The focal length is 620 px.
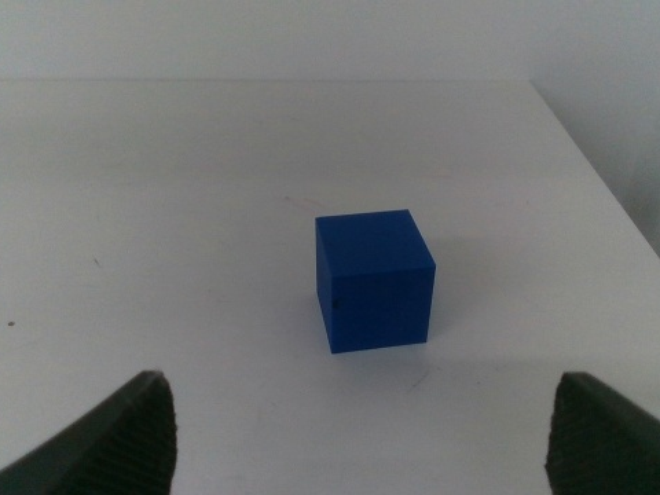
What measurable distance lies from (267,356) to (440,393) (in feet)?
0.283

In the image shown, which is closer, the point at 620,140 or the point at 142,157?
the point at 142,157

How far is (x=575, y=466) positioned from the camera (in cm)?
10.7

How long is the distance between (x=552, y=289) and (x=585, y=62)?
1.155ft

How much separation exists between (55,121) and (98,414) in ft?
1.689

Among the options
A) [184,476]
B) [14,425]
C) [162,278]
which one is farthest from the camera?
[162,278]

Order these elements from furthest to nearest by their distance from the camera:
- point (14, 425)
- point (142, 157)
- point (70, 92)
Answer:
1. point (70, 92)
2. point (142, 157)
3. point (14, 425)

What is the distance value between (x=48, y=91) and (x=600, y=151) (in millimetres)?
567

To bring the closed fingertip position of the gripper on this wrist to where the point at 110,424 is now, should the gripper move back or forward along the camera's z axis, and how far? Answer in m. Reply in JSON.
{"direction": "back", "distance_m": 0.027}

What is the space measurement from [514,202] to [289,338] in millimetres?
202

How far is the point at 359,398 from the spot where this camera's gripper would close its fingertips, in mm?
173

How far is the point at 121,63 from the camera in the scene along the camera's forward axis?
2.027 ft

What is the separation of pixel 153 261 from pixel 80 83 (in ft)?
1.116

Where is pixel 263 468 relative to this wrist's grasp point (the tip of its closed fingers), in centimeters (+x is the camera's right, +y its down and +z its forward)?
(-3.4, 5.8, 13.7)

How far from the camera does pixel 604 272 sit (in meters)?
0.366

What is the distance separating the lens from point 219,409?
28.2cm

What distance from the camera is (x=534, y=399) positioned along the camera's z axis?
28.7cm

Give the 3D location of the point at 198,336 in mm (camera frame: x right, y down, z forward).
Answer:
(-68, 46, 321)

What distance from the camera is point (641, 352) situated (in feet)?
1.020

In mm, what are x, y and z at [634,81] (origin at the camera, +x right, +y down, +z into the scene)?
(301, -164, 622)

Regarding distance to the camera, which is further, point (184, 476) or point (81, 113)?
point (81, 113)

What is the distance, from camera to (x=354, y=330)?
30.5 cm

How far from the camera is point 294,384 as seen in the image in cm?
29.5

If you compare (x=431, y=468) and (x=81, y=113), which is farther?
(x=81, y=113)

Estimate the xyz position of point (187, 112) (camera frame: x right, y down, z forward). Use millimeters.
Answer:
(-129, -123, 565)

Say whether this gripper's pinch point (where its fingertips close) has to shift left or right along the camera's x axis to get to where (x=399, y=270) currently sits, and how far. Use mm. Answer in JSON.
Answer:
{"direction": "right", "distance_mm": 26}

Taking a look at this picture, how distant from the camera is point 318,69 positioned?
61.9 cm
